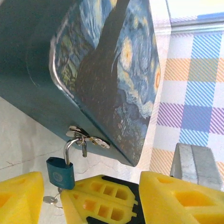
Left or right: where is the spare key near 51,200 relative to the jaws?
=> Pretty sure it's left.
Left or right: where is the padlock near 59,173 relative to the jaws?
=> Pretty sure it's left.
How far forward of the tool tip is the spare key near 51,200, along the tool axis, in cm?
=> 6.7 centimeters along the approach axis.
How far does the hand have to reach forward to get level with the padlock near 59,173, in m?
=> 0.050 meters in the pointing direction.
